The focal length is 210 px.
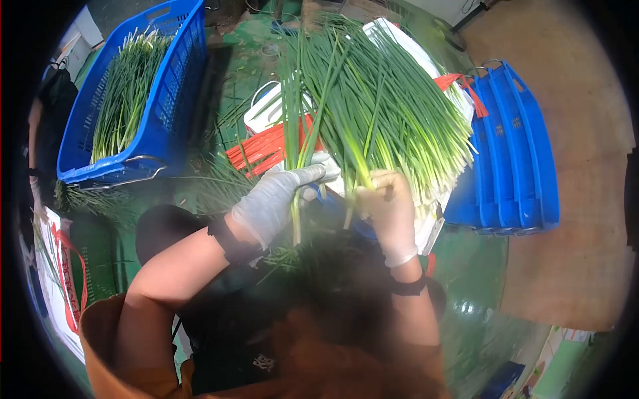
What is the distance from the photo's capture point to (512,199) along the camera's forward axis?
0.436 metres

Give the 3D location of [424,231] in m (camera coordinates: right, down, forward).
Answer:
(0.199, 0.065, 0.401)

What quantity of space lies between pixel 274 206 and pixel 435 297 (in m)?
0.308

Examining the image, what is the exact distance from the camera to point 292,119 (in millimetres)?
288

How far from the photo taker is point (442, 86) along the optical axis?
51.4 cm

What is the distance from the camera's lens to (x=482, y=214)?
0.550m

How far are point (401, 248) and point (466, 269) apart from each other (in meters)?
0.956

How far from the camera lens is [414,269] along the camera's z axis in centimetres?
25.1

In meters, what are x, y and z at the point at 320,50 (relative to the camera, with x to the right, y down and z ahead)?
(-0.023, -0.333, 0.362)

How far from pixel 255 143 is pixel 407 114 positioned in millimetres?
308

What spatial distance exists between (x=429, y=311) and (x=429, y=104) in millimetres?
490

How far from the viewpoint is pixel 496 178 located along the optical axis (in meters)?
0.498

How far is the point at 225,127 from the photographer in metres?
0.663

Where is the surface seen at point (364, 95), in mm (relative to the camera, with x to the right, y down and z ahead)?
(66, -209, 363)

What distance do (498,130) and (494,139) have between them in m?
0.036

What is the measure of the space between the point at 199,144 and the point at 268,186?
0.558 metres

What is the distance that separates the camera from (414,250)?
25.6 centimetres

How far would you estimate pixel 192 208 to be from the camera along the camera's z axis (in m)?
0.600
